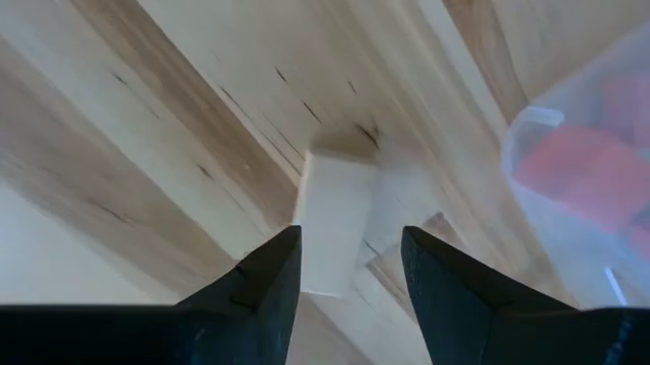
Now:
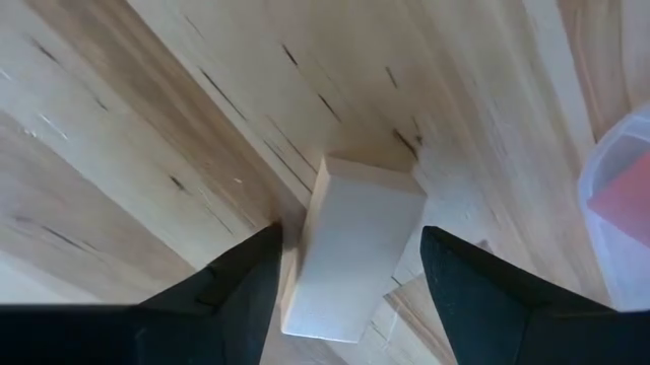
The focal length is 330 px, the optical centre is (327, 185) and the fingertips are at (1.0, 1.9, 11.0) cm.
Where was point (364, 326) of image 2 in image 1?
[347, 288]
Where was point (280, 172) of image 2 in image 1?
[278, 160]
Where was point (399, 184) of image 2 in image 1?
[365, 166]
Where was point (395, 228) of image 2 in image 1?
[365, 202]
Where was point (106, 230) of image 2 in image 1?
[150, 210]
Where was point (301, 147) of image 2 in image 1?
[291, 140]
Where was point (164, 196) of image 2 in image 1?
[196, 183]
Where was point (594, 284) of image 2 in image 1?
[535, 248]
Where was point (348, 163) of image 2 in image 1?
[327, 152]
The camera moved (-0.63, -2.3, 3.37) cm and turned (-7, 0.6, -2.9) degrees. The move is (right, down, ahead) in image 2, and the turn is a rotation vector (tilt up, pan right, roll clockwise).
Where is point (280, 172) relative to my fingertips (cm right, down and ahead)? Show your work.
In image 1: (278, 160)
Lens distortion: small
Corrected for the turn = (278, 160) rotated by (7, -0.6, 2.9) degrees = (276, 116)
Disparity in y = 116 − 172 = -56 px
Pixels from centre = 116 − 185 = -69 px
Depth = (focal length × move down − pixels from centre × move ahead) / disparity = (330 × (-2.3) − (-69) × 3.37) / (-56) = (-759 − (-232.53)) / (-56) = -526.47 / (-56) = 9.4 cm
Right of the camera = (x − centre x) × depth / focal length = (280 − 327) × 9.4 / 330 = -1.3 cm
Down from the camera = (y − centre y) × depth / focal length = (172 − 185) × 9.4 / 330 = -0.4 cm
From the fingertips = (right, down, depth) − fingertips = (-1.3, -0.4, 9.4) − (1.0, 1.9, 11.0) = (-2.3, -2.3, -1.6) cm
Would the fingertips close on that exact spot? no
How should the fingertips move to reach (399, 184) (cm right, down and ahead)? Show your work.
In image 1: (365, 166)
Lens distortion: small
Corrected for the turn = (365, 166) rotated by (7, -0.6, 2.9) degrees = (364, 127)
Disparity in y = 127 − 184 = -57 px
Pixels from centre = 127 − 185 = -58 px
Depth = (focal length × move down − pixels from centre × move ahead) / disparity = (330 × (-2.3) − (-58) × 3.37) / (-57) = (-759 − (-195.46)) / (-57) = -563.54 / (-57) = 9.9 cm
Right of the camera = (x − centre x) × depth / focal length = (399 − 327) × 9.9 / 330 = 2.2 cm
Down from the camera = (y − centre y) × depth / focal length = (184 − 185) × 9.9 / 330 = 0.0 cm
From the fingertips = (right, down, depth) − fingertips = (2.2, 0.0, 9.9) − (1.0, 1.9, 11.0) = (1.2, -1.9, -1.1) cm
Would the fingertips close on that exact spot? no
